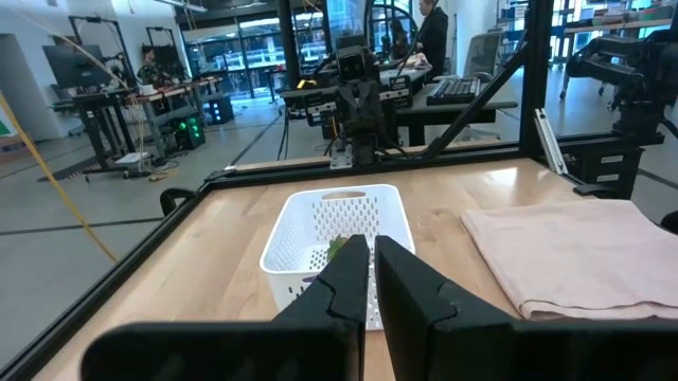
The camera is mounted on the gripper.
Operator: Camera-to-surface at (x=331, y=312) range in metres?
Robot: 0.06
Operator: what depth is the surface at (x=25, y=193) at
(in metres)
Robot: 3.64
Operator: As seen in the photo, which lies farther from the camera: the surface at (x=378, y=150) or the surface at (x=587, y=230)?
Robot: surface at (x=378, y=150)
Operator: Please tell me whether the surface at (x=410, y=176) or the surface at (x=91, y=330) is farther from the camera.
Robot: surface at (x=410, y=176)
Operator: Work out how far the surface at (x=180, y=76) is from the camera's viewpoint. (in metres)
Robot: 4.41
